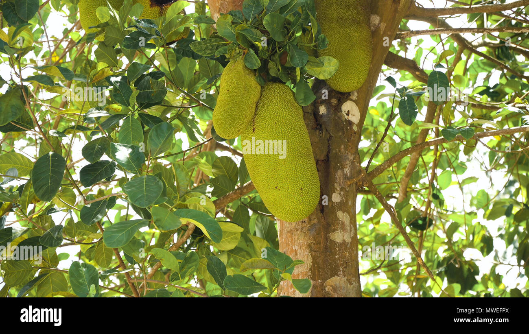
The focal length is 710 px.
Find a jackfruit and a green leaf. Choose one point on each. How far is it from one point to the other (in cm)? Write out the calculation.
Jackfruit: at (280, 155), depth ~ 209.2 cm
Green leaf: at (48, 175), depth ~ 196.2 cm
Offset across the image ~ 65.1 cm
Depth offset = 209.2 - 196.2 = 13.0 cm
Distance = sqrt(offset across the image**2 + depth offset**2) = sqrt(65.1**2 + 13.0**2) = 66.4 cm
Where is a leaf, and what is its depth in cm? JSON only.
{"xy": [201, 222], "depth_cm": 178.9}
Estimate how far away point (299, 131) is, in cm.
213.7
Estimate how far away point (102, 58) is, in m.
2.33
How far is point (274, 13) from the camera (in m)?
2.05
